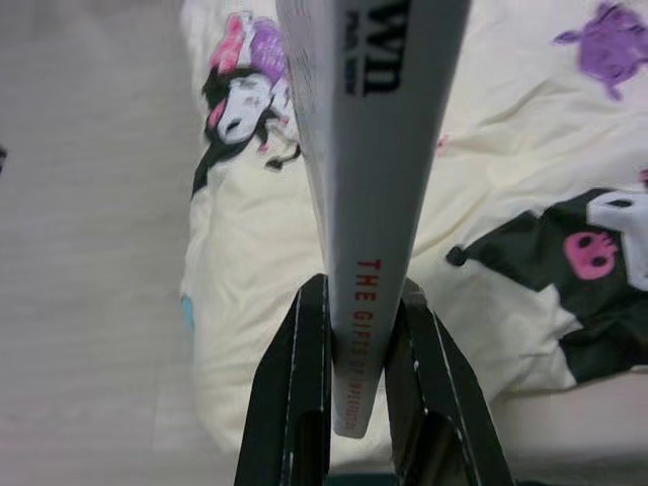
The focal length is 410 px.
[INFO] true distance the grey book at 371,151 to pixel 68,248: 1.063 m
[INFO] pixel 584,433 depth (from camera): 0.311 m
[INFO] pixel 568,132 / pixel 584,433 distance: 0.260 m
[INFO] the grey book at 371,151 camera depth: 0.054 m
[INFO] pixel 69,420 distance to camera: 0.789 m
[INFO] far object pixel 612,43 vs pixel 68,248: Pixel 68,248
